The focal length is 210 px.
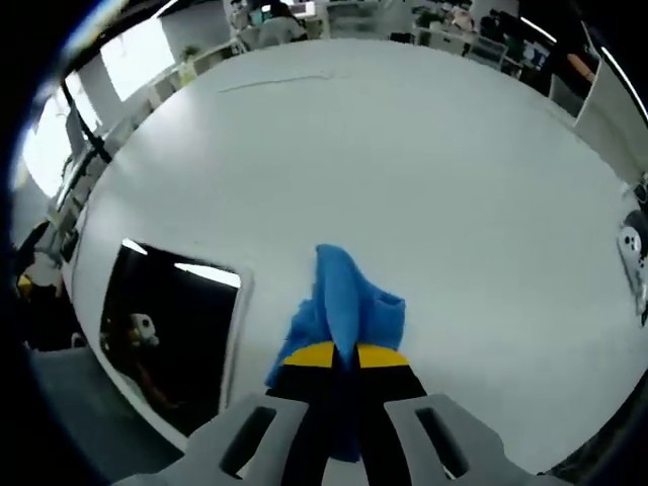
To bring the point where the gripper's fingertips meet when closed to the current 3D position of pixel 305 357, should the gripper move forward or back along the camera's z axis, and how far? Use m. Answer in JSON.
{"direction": "back", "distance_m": 0.041}

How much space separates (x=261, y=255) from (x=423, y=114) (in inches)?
10.92

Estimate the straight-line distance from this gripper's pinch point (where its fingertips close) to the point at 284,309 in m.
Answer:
0.050

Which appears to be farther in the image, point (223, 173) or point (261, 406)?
point (223, 173)

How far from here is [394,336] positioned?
4.21 inches

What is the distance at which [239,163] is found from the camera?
0.692 ft

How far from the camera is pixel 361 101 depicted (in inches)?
10.18

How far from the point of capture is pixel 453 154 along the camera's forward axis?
7.87 inches

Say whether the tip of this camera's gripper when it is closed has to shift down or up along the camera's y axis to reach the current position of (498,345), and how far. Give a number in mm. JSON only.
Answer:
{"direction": "down", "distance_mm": 19}

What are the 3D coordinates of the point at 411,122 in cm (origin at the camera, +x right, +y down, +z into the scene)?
(9.9, -16.4, 23.0)

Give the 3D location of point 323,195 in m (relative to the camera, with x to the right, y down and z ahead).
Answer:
(-0.010, -0.045, 0.180)

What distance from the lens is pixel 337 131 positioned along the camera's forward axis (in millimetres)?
223

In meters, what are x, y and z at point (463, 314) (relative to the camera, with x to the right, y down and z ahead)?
(0.092, 0.048, 0.128)

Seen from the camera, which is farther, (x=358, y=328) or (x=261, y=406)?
(x=358, y=328)

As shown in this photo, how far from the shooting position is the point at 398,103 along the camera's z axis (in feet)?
0.837

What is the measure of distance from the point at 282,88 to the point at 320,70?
4.75 inches

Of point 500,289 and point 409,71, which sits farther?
point 409,71

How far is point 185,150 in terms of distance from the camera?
0.815 feet

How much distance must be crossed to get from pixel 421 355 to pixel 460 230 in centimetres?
10.6

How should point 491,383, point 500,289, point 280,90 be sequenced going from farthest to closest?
1. point 280,90
2. point 500,289
3. point 491,383

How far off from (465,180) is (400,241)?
0.108 m

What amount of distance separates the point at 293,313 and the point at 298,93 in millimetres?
342

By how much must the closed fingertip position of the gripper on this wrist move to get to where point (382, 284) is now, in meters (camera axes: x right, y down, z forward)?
(0.021, -0.031, 0.016)

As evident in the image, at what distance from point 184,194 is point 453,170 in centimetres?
30.0

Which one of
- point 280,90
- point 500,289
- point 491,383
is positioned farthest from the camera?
point 280,90

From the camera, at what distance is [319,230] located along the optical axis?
6.50 inches

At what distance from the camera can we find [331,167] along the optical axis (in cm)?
19.5
